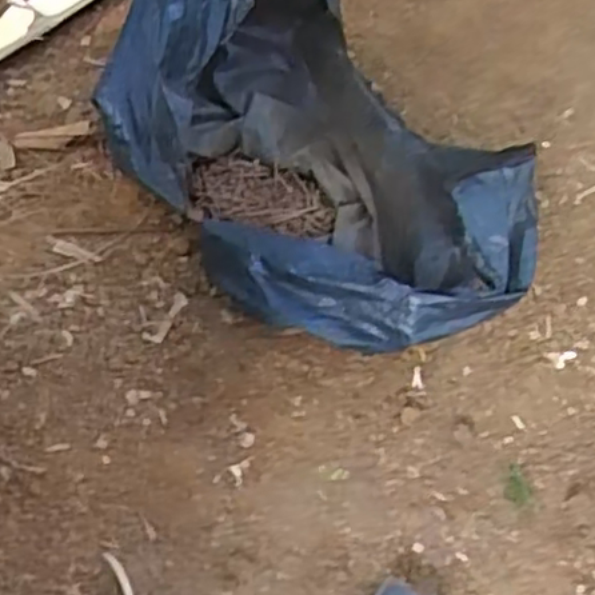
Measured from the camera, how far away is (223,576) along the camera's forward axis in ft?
1.42

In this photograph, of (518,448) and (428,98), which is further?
(428,98)

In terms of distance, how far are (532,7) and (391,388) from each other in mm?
402

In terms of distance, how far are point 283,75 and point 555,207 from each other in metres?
0.21

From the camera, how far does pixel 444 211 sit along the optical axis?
489mm

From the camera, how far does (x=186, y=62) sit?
1.712 feet

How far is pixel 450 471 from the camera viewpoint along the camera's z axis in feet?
1.56

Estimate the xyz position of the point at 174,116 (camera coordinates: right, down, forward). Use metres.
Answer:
(-0.074, -0.109, 0.501)

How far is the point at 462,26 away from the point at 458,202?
0.29 m

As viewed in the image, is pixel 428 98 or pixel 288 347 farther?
pixel 428 98

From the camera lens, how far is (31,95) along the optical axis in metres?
0.62

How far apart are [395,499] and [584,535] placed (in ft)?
0.34

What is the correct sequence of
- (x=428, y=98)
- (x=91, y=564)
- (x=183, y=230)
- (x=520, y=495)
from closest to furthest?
(x=91, y=564)
(x=520, y=495)
(x=183, y=230)
(x=428, y=98)

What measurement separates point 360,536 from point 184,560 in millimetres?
92

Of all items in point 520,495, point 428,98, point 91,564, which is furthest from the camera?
point 428,98

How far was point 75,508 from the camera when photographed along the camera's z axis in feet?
1.48

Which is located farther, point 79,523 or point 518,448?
point 518,448

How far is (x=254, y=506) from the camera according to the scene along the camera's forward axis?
17.79 inches

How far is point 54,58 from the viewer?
0.64 metres

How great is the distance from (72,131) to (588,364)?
378mm

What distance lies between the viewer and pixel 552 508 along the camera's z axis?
0.48 metres

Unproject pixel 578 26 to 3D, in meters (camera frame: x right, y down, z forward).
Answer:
(0.234, -0.226, 0.701)

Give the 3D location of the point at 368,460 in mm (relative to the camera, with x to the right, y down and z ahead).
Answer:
(39, 90, 473)
